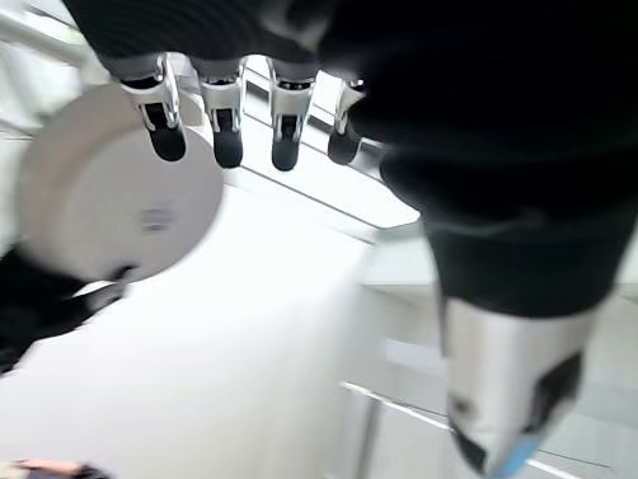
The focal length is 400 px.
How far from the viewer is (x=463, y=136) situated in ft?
0.18

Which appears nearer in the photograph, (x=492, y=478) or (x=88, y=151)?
(x=492, y=478)

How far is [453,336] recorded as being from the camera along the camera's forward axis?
88 mm

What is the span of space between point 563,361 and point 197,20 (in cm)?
10.0

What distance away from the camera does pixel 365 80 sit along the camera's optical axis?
6.9cm

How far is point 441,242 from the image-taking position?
7.6 centimetres

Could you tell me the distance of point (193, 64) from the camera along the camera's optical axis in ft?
0.40

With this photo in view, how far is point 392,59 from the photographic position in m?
0.06

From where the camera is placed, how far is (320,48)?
0.231ft

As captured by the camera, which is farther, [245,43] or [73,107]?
[73,107]

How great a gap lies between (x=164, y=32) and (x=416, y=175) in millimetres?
63

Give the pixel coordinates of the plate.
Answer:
(118, 201)

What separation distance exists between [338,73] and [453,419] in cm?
9.2

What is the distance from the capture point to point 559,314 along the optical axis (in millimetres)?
70

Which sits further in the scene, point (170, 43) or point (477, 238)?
point (170, 43)

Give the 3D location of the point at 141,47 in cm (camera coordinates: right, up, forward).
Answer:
(-4.1, 4.4, 8.9)

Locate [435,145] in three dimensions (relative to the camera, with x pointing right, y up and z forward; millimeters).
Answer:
(18, 14, 62)

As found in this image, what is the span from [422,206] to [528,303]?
24 mm
